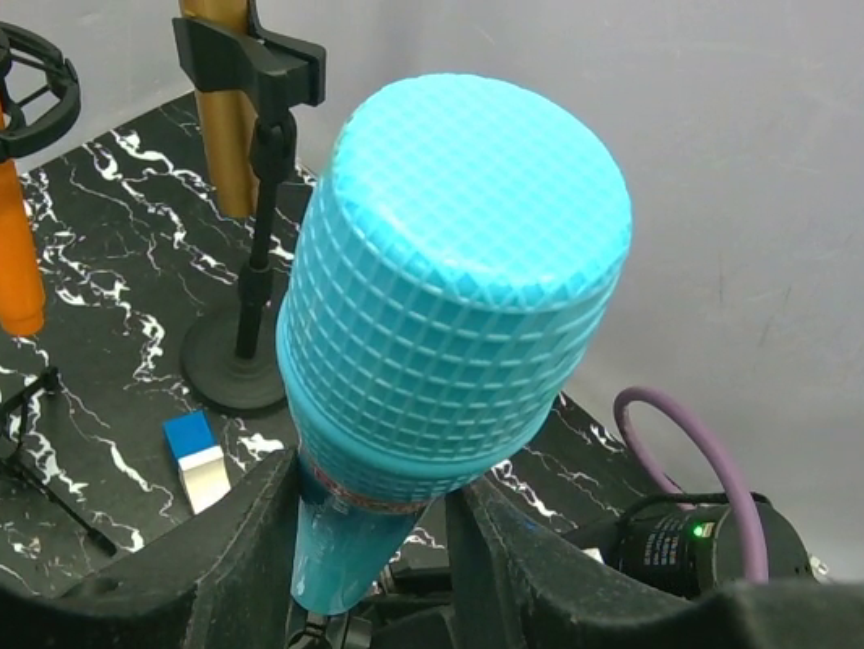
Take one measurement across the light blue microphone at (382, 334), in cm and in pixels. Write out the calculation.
Real size ≈ 3.7 cm
Edges: (288, 295), (549, 405)
Apparent size = sqrt((549 - 288)^2 + (405 - 295)^2) = 283 px
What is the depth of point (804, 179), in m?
0.400
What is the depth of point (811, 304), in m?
0.451
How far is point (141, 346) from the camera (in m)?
0.551
